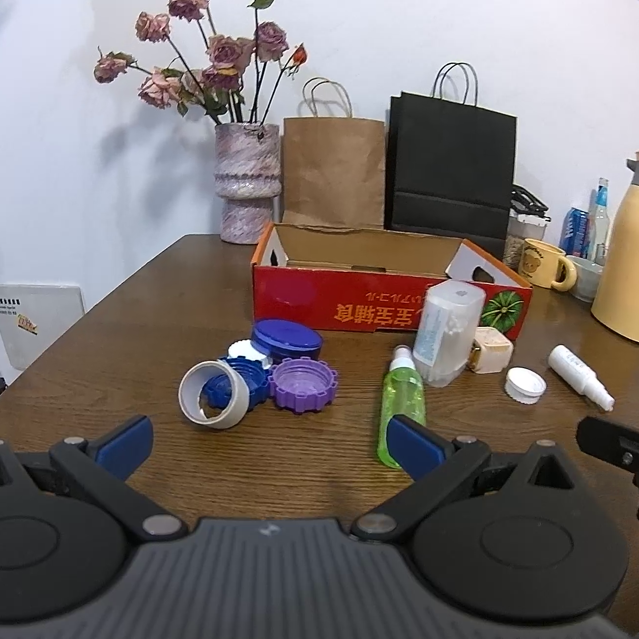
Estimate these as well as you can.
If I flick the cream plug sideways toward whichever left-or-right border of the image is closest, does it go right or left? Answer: Right
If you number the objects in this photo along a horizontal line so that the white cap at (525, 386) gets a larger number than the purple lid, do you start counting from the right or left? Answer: Left
